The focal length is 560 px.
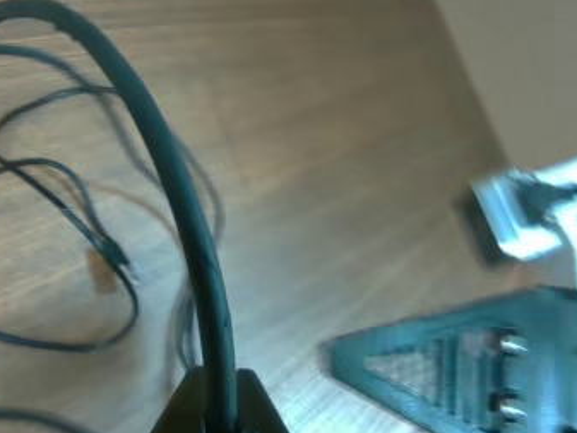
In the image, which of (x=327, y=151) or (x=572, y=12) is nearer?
(x=327, y=151)

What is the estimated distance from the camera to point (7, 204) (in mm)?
289

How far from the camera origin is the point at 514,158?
2.558ft

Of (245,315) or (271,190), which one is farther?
(271,190)

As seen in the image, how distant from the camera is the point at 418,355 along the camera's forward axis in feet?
0.685

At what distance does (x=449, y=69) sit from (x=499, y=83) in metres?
0.082

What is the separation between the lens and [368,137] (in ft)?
1.813

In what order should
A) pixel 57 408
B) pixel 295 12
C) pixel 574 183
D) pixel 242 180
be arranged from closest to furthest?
pixel 574 183 < pixel 57 408 < pixel 242 180 < pixel 295 12

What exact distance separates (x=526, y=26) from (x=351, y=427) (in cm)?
54.5

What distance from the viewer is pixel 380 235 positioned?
525 millimetres

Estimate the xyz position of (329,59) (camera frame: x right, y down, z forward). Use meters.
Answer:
(0.038, -0.153, 0.540)

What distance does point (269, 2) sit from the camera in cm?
49.8

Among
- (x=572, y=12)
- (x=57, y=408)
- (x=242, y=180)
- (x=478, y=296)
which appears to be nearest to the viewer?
(x=57, y=408)

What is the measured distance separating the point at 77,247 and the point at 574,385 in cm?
24.8

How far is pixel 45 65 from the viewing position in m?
0.325

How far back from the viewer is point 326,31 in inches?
21.66

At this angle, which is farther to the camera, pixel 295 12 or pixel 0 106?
pixel 295 12

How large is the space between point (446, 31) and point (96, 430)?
0.651 m

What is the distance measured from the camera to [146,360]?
32.6 centimetres

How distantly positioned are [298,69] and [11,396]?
0.357 meters

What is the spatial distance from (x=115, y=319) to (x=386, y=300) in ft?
0.867

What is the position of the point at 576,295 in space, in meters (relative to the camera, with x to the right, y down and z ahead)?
(0.099, 0.027, 0.205)

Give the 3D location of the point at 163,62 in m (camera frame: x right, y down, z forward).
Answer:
(-0.091, -0.112, 0.393)
